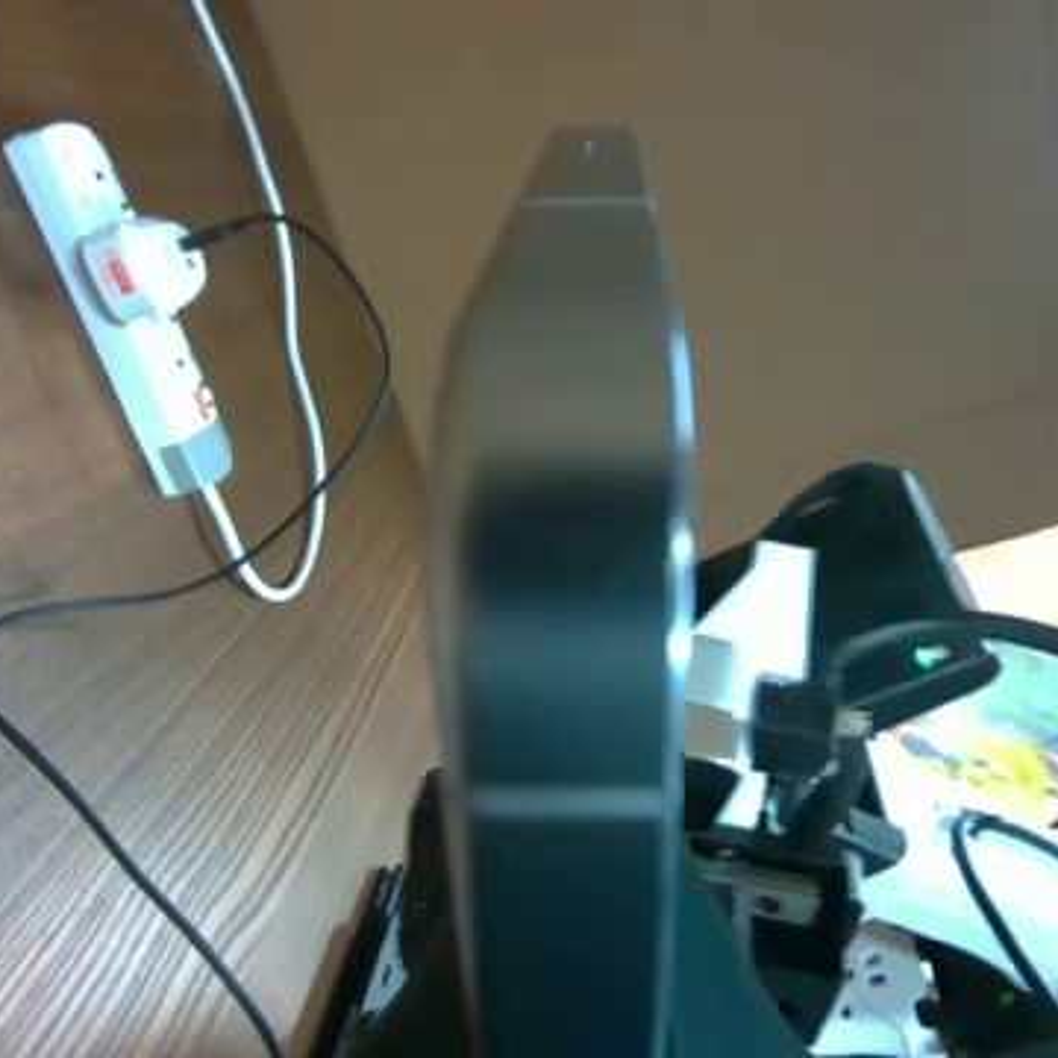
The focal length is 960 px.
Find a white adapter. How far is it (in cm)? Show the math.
Position in the image: (110, 245)
Edges: (63, 124), (226, 472)
Span in the image = √((226 − 63)² + (472 − 124)²) = 384 px
Actual span ≈ 20.3 cm
Depth = focal length × actual span / span in the image = 960 × 20.3 / 384 = 50.8 cm
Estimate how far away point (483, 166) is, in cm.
86.2
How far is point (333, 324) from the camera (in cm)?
83.9
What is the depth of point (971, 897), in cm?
36.5
